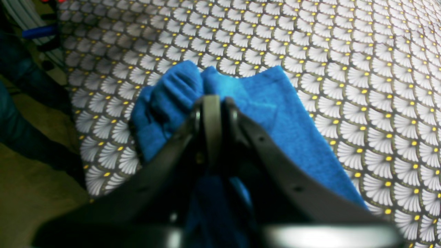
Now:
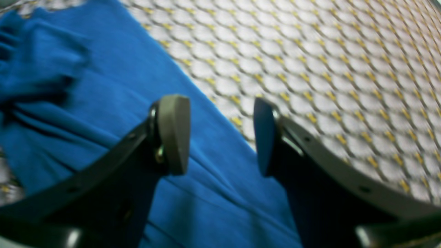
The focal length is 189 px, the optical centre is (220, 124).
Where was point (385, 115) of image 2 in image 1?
out of view
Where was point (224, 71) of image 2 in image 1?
[407, 204]
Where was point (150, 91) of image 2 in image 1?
hidden
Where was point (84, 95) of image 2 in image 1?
hidden
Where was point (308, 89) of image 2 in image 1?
out of view
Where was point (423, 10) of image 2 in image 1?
out of view
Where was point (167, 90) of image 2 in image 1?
hidden
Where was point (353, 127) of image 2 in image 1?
out of view
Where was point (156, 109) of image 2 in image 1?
on the gripper
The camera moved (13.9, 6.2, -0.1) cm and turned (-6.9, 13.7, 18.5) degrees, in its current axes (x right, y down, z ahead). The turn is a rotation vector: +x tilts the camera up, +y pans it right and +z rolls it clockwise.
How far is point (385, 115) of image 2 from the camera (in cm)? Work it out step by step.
Match in image 1: out of view, so can't triangulate
Depth by eye: about 21.4 cm
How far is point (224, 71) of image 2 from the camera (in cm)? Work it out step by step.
Match in image 1: (407, 204)
Lens distortion: small
With the camera's turn undone = (407, 204) rotated by (6.9, -13.7, -18.5) degrees = (340, 123)
Disparity in x = 340 - 224 = 116 px
Pixels from centre = 340 - 220 = 120 px
Depth = (focal length * move right - pixels from centre * move ahead) / disparity = (189 * 13.9 - 120 * (-0.1)) / 116 = (2627.1 - (-12)) / 116 = 2639.1 / 116 = 22.8 cm
